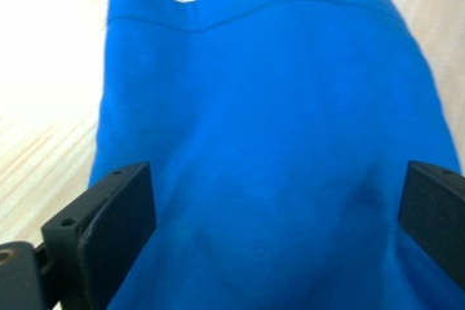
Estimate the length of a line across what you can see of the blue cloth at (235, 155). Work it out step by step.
Physical size ≈ 14.2 cm
Edge pixels: (96, 155), (455, 155)
Apparent size = 455 - 96 = 359 px
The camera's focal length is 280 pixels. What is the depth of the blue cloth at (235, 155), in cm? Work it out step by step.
Distance from the camera = focal length * physical size / apparent size = 280 * 14.2 / 359 = 11.1 cm
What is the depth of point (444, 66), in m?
0.149
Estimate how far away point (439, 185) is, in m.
0.075
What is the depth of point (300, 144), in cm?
10.8
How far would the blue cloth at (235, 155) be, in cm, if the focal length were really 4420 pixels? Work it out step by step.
Distance from the camera = focal length * physical size / apparent size = 4420 * 14.2 / 359 = 174.8 cm
